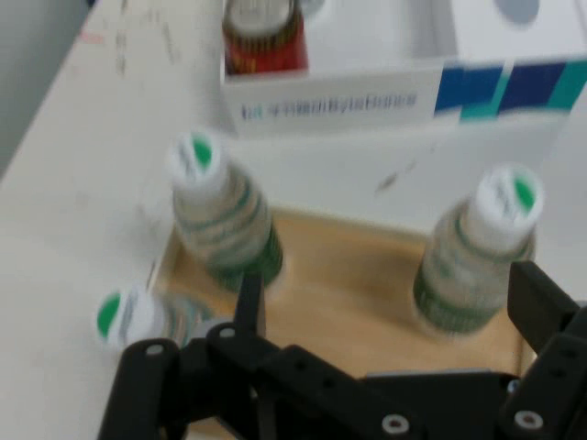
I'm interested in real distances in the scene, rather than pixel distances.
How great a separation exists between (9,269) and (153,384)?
435 mm

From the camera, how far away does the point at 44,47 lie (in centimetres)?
75.2

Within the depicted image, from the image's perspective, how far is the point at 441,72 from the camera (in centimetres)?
44.3

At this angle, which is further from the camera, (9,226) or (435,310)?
(9,226)

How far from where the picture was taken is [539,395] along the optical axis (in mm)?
101

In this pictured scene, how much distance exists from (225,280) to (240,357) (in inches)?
10.25

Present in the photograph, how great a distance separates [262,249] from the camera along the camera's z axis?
0.37m

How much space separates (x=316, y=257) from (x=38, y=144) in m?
0.30

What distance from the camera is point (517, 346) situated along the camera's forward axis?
1.376 feet

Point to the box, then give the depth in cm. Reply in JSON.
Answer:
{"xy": [367, 92], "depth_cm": 46.2}

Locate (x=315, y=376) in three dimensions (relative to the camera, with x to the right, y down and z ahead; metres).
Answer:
(0.004, 0.031, 0.109)

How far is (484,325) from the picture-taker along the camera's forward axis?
0.40m

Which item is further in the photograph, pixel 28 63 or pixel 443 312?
pixel 28 63

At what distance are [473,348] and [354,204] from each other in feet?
0.50

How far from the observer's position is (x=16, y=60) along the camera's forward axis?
71.3cm

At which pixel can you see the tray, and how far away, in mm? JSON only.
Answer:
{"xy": [357, 294], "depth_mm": 445}

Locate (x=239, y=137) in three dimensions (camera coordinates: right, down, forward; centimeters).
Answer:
(-5.1, -7.6, 52.0)

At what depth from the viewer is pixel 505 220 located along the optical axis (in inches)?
10.41

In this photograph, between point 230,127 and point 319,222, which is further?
point 230,127
